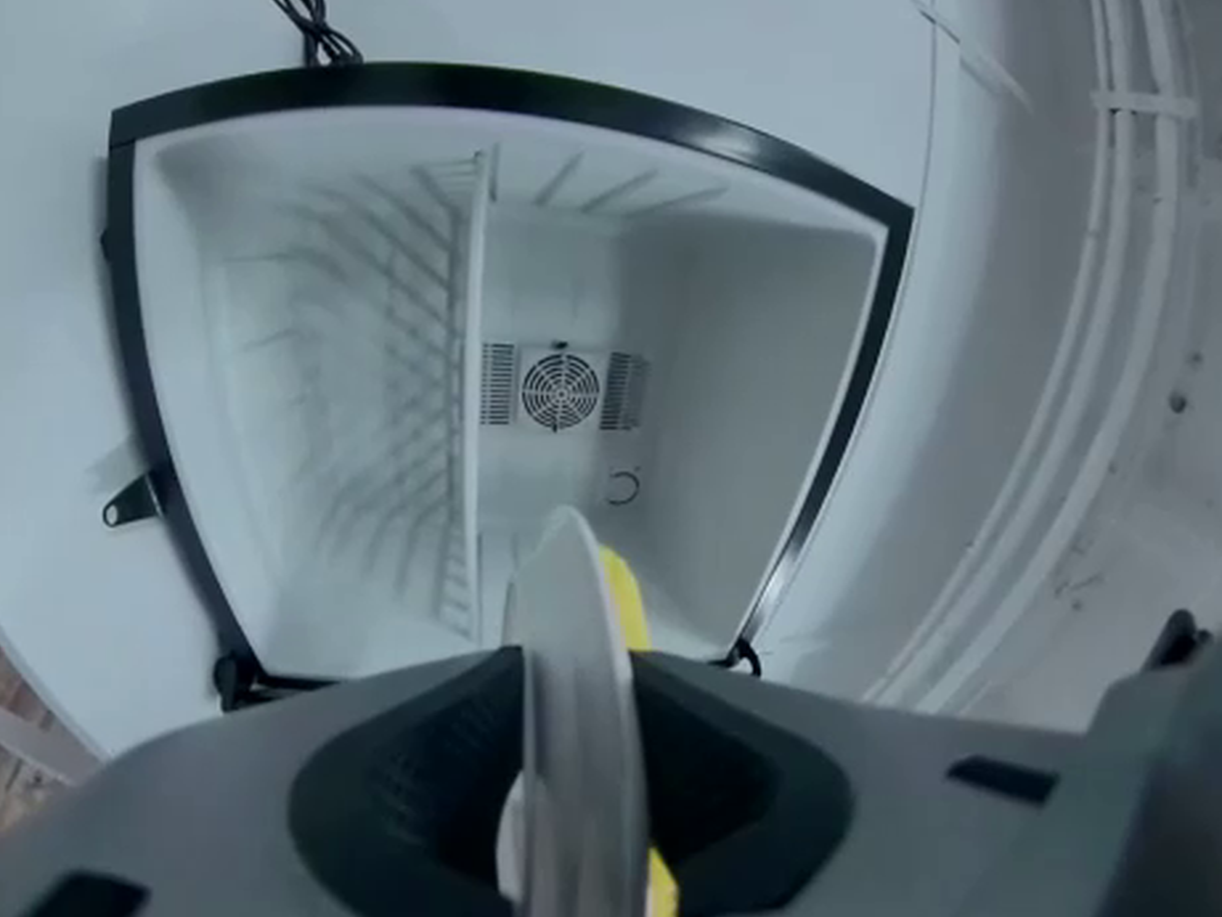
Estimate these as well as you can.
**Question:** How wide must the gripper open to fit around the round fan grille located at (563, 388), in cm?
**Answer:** 7.6 cm.

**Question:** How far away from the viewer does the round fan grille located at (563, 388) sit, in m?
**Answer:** 0.401 m.

